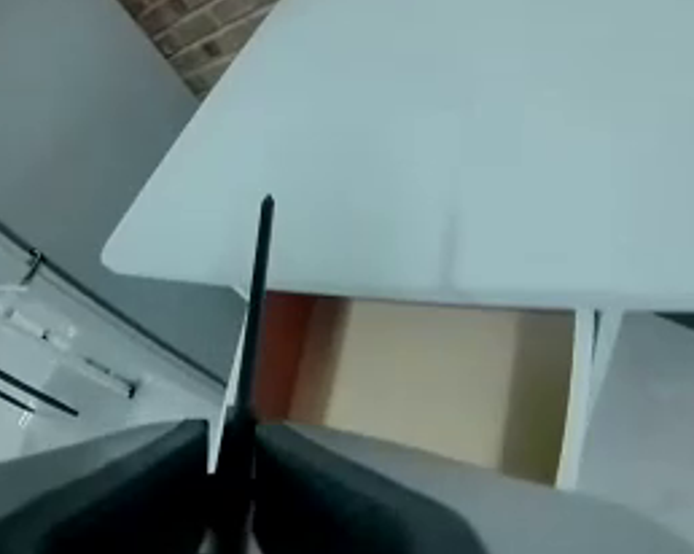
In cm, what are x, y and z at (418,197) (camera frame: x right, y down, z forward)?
(3.6, -3.9, 20.3)

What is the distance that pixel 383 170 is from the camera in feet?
0.731

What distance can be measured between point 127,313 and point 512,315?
62.0 cm

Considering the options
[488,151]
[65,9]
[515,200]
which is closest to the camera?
[515,200]

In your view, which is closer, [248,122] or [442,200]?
[442,200]

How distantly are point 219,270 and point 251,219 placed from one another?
1.54 inches

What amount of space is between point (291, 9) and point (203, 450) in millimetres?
524

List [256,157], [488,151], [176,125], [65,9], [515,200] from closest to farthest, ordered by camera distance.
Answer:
[515,200], [488,151], [256,157], [65,9], [176,125]

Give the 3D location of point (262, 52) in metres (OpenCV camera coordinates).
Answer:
(-0.085, -0.252, 0.403)

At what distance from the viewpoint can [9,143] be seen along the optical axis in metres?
0.448

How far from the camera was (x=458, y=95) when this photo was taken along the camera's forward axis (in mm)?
231

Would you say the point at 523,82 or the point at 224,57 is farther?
the point at 224,57

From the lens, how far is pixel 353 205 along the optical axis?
0.713ft

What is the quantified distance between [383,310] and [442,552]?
0.394 m

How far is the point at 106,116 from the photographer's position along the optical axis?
1.984ft

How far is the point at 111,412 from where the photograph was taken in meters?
1.216

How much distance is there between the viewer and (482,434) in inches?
14.72

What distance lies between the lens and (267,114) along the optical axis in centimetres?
31.4

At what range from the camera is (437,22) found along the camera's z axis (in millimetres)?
287

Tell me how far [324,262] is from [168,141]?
697 mm

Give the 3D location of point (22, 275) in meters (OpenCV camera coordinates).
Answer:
(-0.487, 0.012, 0.485)

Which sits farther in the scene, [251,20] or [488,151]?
[251,20]

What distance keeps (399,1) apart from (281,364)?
1.286ft
